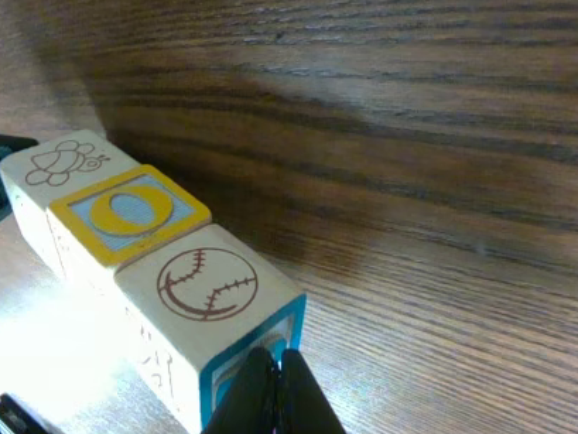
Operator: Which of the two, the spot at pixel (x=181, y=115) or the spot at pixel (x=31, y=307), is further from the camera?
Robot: The more distant is the spot at pixel (x=31, y=307).
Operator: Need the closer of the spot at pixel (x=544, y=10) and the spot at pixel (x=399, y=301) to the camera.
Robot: The spot at pixel (x=544, y=10) is closer.
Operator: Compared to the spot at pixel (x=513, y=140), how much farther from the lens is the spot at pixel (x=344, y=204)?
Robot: Looks like 26 mm.
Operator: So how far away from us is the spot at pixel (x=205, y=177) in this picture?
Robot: 125 mm from the camera.
